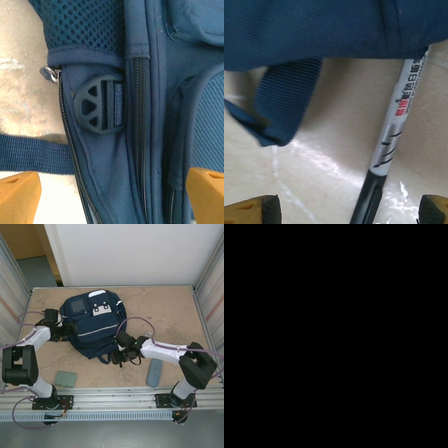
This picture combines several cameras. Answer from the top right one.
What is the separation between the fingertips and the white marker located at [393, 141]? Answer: approx. 41 millimetres
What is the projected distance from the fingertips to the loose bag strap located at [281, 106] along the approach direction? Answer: approx. 32 millimetres
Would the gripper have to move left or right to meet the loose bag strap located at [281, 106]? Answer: left
